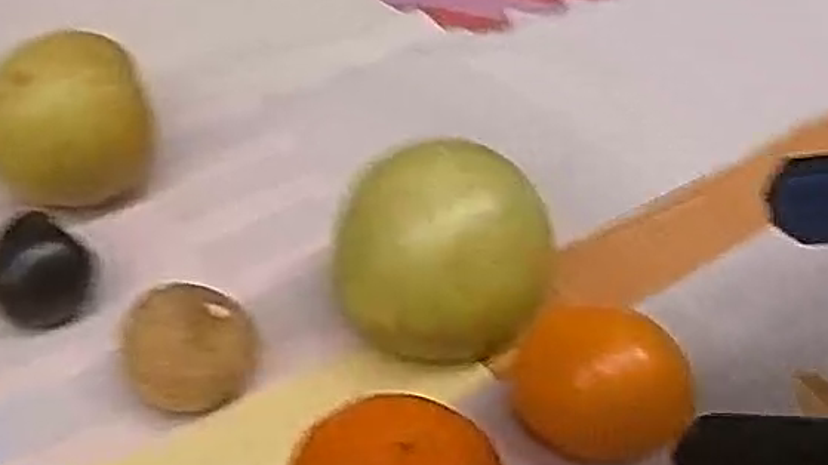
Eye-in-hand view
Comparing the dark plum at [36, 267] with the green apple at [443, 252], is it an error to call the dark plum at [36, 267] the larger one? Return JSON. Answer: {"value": "yes"}
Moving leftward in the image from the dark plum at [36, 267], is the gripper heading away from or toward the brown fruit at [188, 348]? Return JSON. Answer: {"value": "away from"}
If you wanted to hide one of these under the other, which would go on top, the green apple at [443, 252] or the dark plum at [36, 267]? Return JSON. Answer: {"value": "the green apple"}
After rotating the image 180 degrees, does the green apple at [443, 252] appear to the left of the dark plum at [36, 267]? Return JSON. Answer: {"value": "yes"}
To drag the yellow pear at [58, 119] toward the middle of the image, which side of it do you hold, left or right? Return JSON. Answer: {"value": "right"}
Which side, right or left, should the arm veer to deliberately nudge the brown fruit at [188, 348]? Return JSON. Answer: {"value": "left"}
